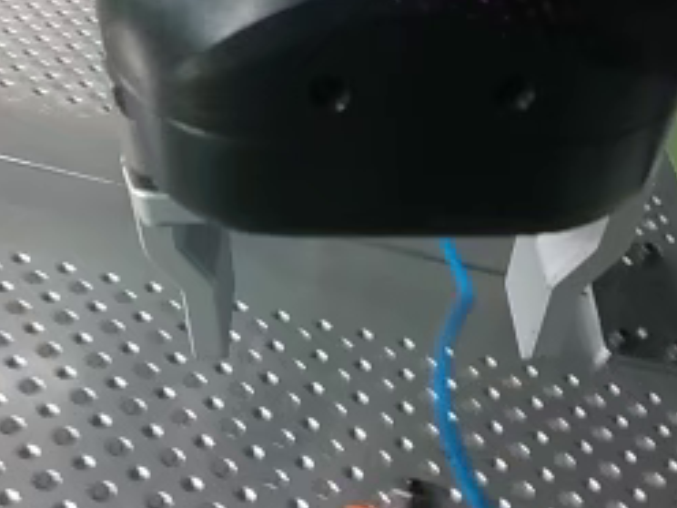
The spot at pixel column 413, row 408 nearer to the lens than the spot at pixel column 121, row 446? no
Report the depth value at the spot at pixel column 312, row 471. 0.316 m
Please give distance of the spot at pixel column 653, row 195 from the spot at pixel column 1, row 252. 0.398 m
Estimate depth: the spot at pixel column 320, row 487. 0.314 m
between the spot at pixel column 1, row 252 and the spot at pixel column 653, row 195 which is further from camera the spot at pixel column 653, row 195
What depth would a depth sensor at the camera report for the spot at pixel column 268, row 476? 0.312 m
How much is the distance from the spot at pixel column 121, row 446 to the spot at pixel column 268, row 476? 0.057 m
how far between the spot at pixel column 312, row 471 and the spot at pixel column 413, row 408 0.059 m
